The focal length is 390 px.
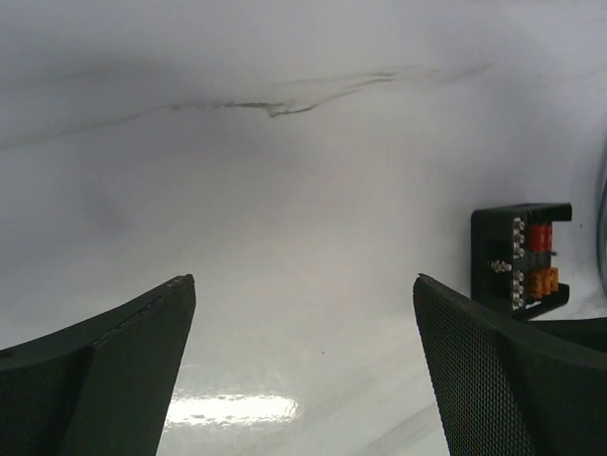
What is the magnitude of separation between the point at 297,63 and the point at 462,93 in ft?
0.458

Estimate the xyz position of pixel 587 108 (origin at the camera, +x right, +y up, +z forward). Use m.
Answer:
(0.282, 0.118, 0.382)

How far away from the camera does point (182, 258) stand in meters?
0.186

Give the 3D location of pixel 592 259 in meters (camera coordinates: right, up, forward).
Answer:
(0.310, -0.034, 0.411)

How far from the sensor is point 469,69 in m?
0.284

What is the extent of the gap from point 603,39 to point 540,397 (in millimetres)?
469

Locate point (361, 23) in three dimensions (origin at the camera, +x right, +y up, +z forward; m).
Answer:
(0.034, 0.121, 0.231)

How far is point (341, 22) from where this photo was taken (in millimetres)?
224

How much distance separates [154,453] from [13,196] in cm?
11.1

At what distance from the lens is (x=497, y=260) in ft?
0.951

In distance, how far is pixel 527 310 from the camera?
30.0cm

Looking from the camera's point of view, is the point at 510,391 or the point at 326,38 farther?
the point at 326,38

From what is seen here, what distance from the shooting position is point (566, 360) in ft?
0.213

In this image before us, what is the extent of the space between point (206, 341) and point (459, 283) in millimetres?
197

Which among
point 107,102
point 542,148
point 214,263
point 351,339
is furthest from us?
point 542,148

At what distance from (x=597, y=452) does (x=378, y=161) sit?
20.5 cm

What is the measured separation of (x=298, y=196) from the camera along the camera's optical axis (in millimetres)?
217

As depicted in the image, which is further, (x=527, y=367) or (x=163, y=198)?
(x=163, y=198)

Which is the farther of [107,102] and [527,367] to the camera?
[107,102]

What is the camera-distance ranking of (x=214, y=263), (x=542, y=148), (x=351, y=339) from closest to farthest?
(x=214, y=263) → (x=351, y=339) → (x=542, y=148)

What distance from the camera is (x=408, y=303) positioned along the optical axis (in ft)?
0.879

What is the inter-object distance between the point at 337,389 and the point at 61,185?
0.188 m

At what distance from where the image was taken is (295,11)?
20.8 centimetres
